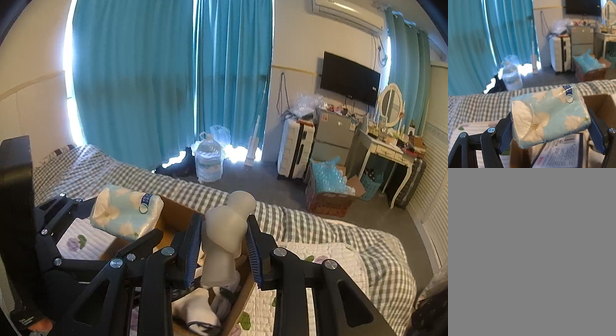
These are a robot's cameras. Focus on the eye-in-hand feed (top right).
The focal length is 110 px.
### Of the light-blue floral tissue pack @ 550,117 and the open cardboard box @ 608,110, which is a longer way from the camera?
The open cardboard box.

### Estimate the distance between the camera and point 574,50.
Approximately 1.49 m.

### Give the 3D distance separating the light-blue floral tissue pack @ 550,117 and the open cardboard box @ 608,110.
Approximately 0.21 m.

### How far is point 552,38 from me, looking through this camera?
Approximately 1.48 m.

### Where along the depth axis is point 560,16, counting from the camera?
Approximately 1.53 m.

### Distance of point 552,38 relative to point 599,3?
Approximately 1.20 m.

### Checking: how far is point 599,3 from my camera right now?
Approximately 1.23 m.

### In this picture, how far from the camera is point 520,49?
Approximately 1.95 m.

